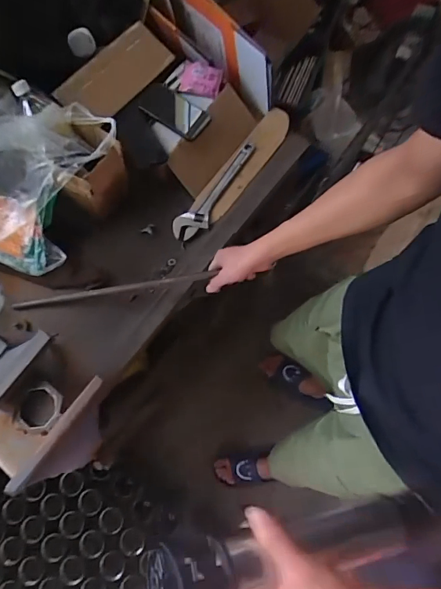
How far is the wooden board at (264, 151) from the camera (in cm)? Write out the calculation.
Opposite edges: (278, 108), (192, 211)
Physical span across the line of sight ≈ 31.7 cm
Span in the image = √((278 − 192)² + (211 − 108)²) = 134 px
Focal length ≈ 400 px
Depth = focal length × physical span / span in the image = 400 × 31.7 / 134 = 94.6 cm
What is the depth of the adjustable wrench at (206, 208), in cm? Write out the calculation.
Opposite edges: (255, 149), (174, 236)
Physical span across the line of sight ≈ 27.4 cm
Span in the image = √((255 − 174)² + (236 − 149)²) = 119 px
Depth = focal length × physical span / span in the image = 400 × 27.4 / 119 = 92.1 cm
